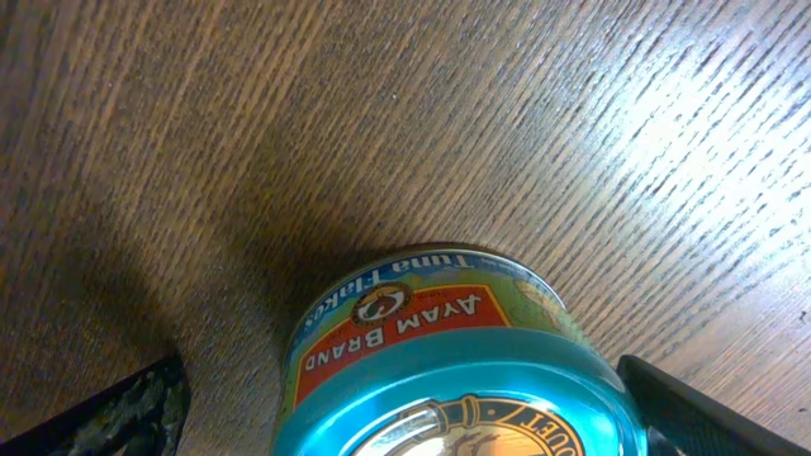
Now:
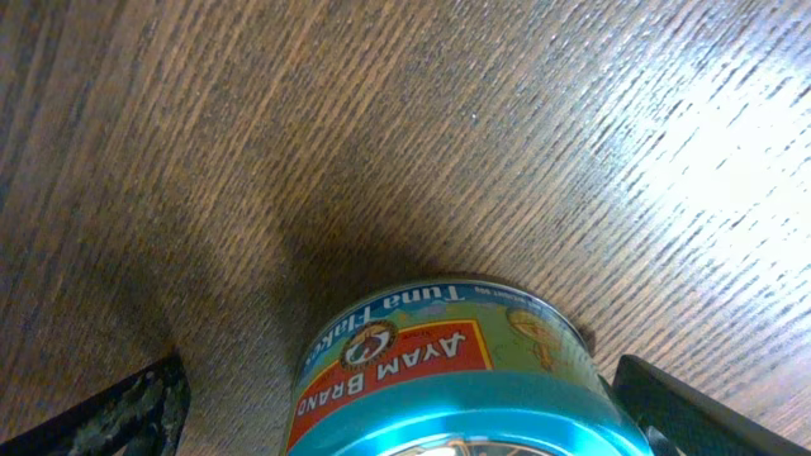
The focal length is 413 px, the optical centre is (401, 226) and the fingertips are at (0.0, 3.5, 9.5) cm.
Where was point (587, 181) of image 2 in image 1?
[512, 156]
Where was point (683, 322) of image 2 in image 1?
[618, 288]
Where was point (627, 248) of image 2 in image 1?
[558, 220]
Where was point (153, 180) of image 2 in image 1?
[73, 177]
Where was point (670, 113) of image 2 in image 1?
[585, 85]
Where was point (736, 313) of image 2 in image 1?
[666, 275]
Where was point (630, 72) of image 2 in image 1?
[542, 47]
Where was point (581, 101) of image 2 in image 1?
[497, 77]
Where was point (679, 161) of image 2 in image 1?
[598, 132]
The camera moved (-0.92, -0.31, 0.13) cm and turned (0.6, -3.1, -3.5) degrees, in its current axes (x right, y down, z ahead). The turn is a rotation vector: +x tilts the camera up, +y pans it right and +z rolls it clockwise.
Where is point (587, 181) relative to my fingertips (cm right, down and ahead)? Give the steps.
Same point in image 1: (512, 156)
Lens distortion: small
Corrected for the turn = (512, 156) rotated by (-0.6, 3.1, 3.5) degrees = (540, 167)
Disparity in x = 540 − 587 = -47 px
Pixels from centre = 540 − 401 = 139 px
Depth = (focal length × move right − pixels from centre × move ahead) / disparity = (413 × (-0.92) − 139 × 0.13) / (-47) = (-379.96 − 18.07) / (-47) = -398.03 / (-47) = 8.5 cm
Right of the camera = (x − centre x) × depth / focal length = (587 − 401) × 8.5 / 413 = 3.8 cm
Down from the camera = (y − centre y) × depth / focal length = (181 − 226) × 8.5 / 413 = -0.9 cm
Offset = (right, down, depth) − fingertips = (3.8, -0.9, 8.5) − (0.0, 3.5, 9.5) = (3.8, -4.4, -1.0) cm
Between the fingers? no
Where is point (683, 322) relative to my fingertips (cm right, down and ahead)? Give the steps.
Same point in image 1: (618, 288)
Lens distortion: small
Corrected for the turn = (618, 288) rotated by (-0.6, 3.1, 3.5) degrees = (643, 309)
Disparity in x = 643 − 683 = -40 px
Pixels from centre = 643 − 401 = 242 px
Depth = (focal length × move right − pixels from centre × move ahead) / disparity = (413 × (-0.92) − 242 × 0.13) / (-40) = (-379.96 − 31.46) / (-40) = -411.42 / (-40) = 10.3 cm
Right of the camera = (x − centre x) × depth / focal length = (683 − 401) × 10.3 / 413 = 7.0 cm
Down from the camera = (y − centre y) × depth / focal length = (322 − 226) × 10.3 / 413 = 2.4 cm
Offset = (right, down, depth) − fingertips = (7.0, 2.4, 10.3) − (0.0, 3.5, 9.5) = (7.0, -1.1, 0.8) cm
Between the fingers? no
